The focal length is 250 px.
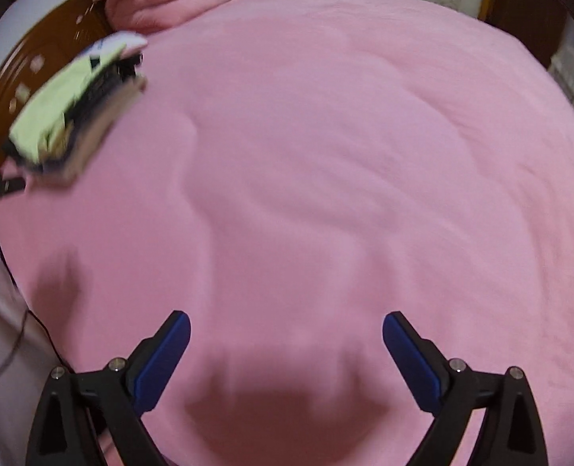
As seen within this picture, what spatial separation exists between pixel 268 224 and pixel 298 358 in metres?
0.115

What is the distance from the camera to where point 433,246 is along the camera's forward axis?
18.2 centimetres

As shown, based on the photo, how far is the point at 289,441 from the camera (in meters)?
0.138

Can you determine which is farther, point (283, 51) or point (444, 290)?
point (283, 51)

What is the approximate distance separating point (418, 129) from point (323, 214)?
165mm

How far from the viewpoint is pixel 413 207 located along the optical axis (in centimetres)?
20.0

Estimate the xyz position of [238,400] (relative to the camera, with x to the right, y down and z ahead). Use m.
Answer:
(-0.039, 0.133, 0.158)

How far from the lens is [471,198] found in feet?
0.641

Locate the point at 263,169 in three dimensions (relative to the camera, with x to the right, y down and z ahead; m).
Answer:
(-0.024, -0.064, 0.242)

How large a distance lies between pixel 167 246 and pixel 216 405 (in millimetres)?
158

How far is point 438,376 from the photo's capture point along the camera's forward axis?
64 mm

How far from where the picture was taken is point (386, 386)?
14.5 cm

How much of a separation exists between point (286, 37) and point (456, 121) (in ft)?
1.251

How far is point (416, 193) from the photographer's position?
8.10 inches

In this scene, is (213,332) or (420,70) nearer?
(213,332)

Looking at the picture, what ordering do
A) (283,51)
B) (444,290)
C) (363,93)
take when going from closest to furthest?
(444,290) → (363,93) → (283,51)

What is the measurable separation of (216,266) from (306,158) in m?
0.137

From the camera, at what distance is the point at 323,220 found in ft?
0.682

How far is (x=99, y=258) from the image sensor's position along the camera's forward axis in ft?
0.766

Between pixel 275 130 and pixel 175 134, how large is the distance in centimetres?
14.8

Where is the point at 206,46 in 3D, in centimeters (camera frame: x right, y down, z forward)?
(-19.4, -45.7, 43.9)

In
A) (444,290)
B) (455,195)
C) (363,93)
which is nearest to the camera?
(444,290)
